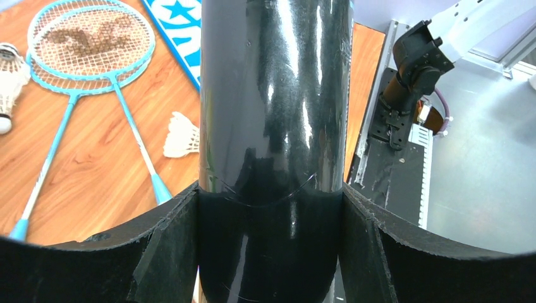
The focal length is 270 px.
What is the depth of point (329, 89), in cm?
10.0
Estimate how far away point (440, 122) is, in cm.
53.2
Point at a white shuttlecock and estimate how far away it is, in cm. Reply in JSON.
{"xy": [181, 144], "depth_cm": 38.0}
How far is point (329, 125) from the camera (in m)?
0.10
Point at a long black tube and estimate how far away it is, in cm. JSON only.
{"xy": [276, 42], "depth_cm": 9.3}
